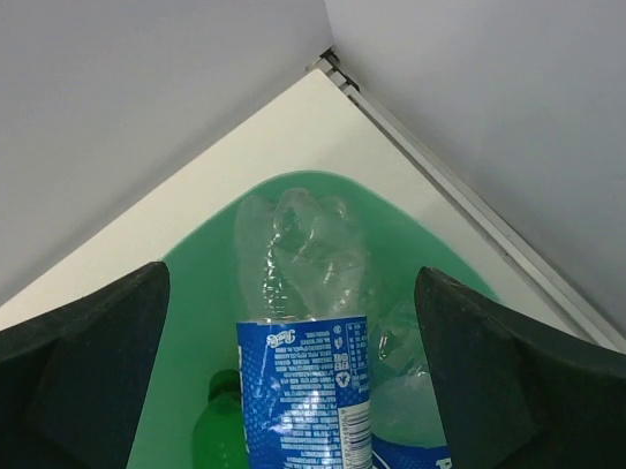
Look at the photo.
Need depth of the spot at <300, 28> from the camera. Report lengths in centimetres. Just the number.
54.1

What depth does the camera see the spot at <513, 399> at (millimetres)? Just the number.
84

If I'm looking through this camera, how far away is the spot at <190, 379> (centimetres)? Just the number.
32.1

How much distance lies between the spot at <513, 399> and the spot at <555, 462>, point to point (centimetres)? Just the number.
1.3

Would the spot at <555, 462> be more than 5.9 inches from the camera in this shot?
No.

